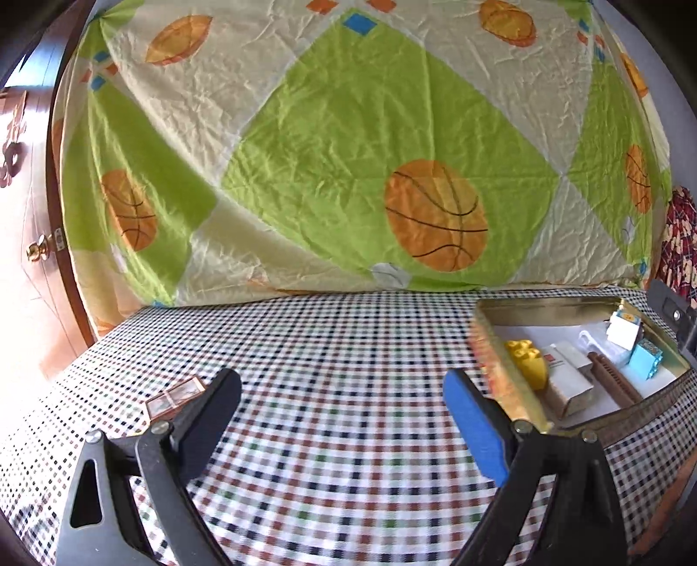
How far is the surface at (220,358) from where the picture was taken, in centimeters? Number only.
29.3
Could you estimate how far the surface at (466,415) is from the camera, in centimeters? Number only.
8.6
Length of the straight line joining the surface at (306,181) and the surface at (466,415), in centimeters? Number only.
32.8
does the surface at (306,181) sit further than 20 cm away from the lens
Yes
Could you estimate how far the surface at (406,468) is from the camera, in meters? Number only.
0.155
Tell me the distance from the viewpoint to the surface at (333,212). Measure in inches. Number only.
13.7
